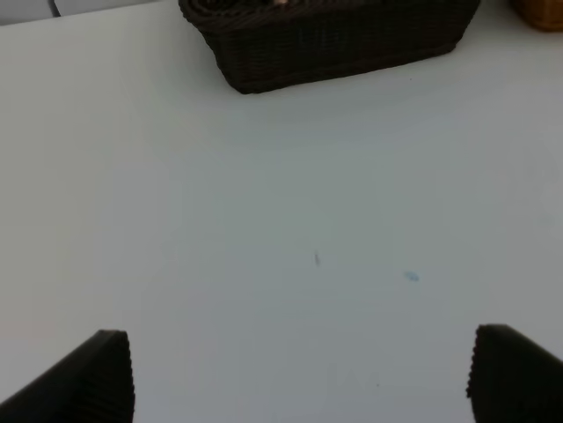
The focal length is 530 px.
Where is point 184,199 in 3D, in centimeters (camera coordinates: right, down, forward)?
(-8.2, -1.2, 42.8)

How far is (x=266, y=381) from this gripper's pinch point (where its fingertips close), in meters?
0.222

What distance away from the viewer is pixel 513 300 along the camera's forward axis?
353mm

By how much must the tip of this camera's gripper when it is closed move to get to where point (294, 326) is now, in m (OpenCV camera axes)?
(0.002, 0.044, 0.230)

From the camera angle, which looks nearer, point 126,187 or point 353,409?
point 353,409

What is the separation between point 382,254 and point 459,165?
0.107m

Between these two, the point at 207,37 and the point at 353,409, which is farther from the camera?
the point at 207,37

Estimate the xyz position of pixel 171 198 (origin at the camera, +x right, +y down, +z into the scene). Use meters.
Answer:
(-0.092, -0.013, 0.429)

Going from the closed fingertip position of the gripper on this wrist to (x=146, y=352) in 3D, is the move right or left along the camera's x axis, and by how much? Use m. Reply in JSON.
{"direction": "left", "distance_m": 0.095}

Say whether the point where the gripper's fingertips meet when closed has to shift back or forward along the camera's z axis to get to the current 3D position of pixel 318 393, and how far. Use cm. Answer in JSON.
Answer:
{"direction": "forward", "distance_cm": 20.2}

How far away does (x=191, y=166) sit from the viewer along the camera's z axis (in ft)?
1.473

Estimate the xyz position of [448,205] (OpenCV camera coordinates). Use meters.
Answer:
(0.122, -0.006, 0.404)

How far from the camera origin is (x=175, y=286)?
0.379 metres

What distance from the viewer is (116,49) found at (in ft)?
1.817

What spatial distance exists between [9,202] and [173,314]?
182mm

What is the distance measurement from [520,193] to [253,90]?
0.246 m

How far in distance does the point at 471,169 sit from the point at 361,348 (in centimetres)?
17.7

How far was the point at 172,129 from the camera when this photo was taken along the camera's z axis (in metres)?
0.478

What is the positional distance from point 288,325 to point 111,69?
33.4cm

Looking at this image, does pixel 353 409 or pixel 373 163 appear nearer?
pixel 353 409

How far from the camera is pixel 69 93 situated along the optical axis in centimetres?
51.6

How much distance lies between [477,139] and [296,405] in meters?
0.262

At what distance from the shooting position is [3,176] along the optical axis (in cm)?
45.6

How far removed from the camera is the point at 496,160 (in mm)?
428

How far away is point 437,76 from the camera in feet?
1.626
